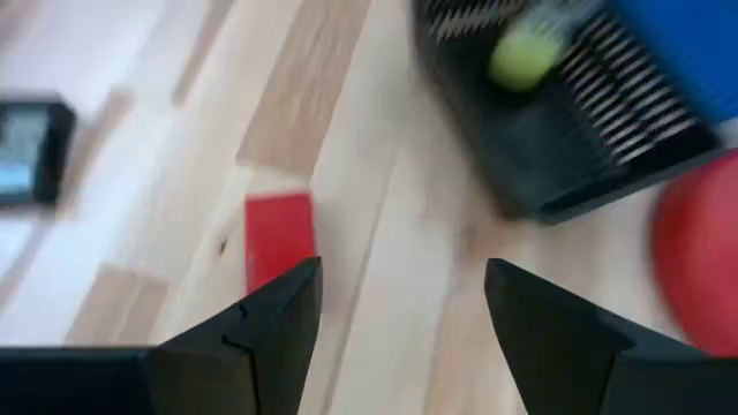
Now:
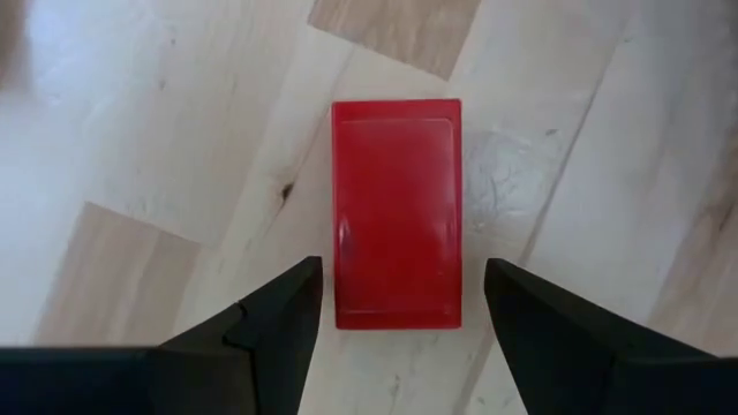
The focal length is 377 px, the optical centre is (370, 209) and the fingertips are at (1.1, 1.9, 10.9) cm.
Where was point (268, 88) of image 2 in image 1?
[212, 193]
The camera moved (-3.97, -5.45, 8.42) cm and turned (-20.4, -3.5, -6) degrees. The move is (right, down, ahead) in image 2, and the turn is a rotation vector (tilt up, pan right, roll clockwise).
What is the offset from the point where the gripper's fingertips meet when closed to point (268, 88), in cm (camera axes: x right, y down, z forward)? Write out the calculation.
Same point in image 1: (212, 193)
Lens distortion: small
With the camera's turn undone = (212, 193) rotated by (20.4, 3.5, 6) degrees = (236, 36)
Disparity in y = 36 - 88 = -52 px
Pixels from centre = 36 - 209 = -173 px
Depth = (focal length * move down - pixels from centre * move ahead) / disparity = (377 * (-5.45) - (-173) * 8.42) / (-52) = (-2054.65 - (-1456.66)) / (-52) = -597.99 / (-52) = 11.5 cm
Right of the camera = (x - centre x) * depth / focal length = (268 - 370) * 11.5 / 377 = -3.1 cm
Down from the camera = (y - centre y) * depth / focal length = (88 - 209) * 11.5 / 377 = -3.7 cm
Offset = (right, down, depth) - fingertips = (-3.1, -3.7, 11.5) - (1.1, 1.9, 10.9) = (-4.2, -5.6, 0.6) cm
Between the fingers? no
